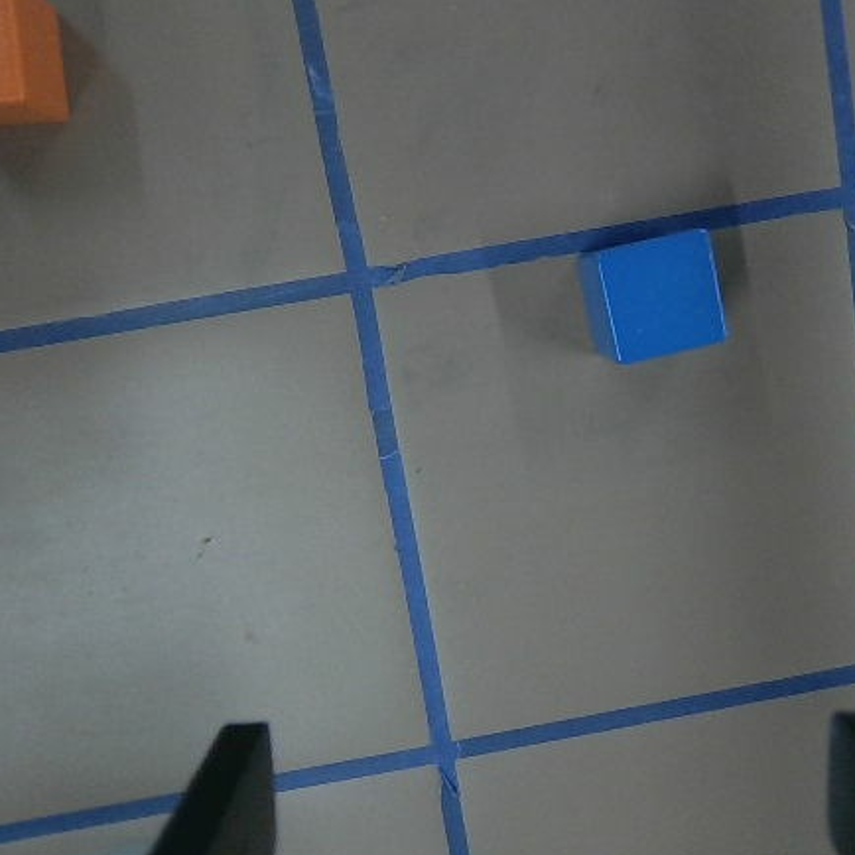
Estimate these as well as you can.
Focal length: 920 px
[request] Which way, up or down in its own camera frame, should the end effector shift to point directly at the blue block at column 655, row 300?
A) up
B) down
[reply] A
[request] I need to line up with the blue block at column 655, row 300. How far sideways?
A) 6.3 cm right
B) 6.3 cm left
[reply] A
[request] Please tell me the depth of the blue block at column 655, row 300 as seen from the camera.
A) 25.8 cm
B) 38.9 cm
C) 17.2 cm
[reply] B
